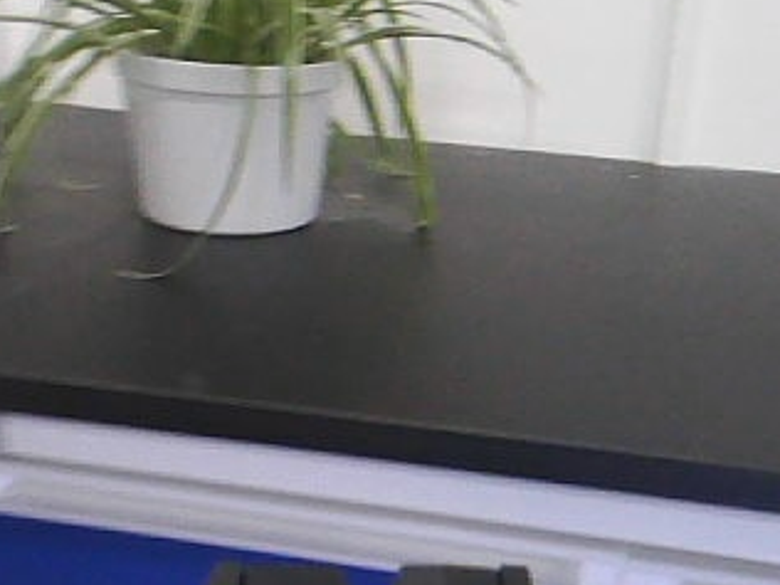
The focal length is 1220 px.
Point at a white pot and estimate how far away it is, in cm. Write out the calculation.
Position in the image: (191, 109)
Endpoints: (133, 142), (323, 150)
Span in pixels = √((323 − 133)² + (150 − 142)²) = 190 px
Physical span ≈ 14.1 cm
Depth = focal length × physical span ÷ span in pixels = 1220 × 14.1 ÷ 190 = 90.5 cm
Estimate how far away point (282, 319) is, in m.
0.76
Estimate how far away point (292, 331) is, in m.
0.74
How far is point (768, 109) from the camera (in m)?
1.24
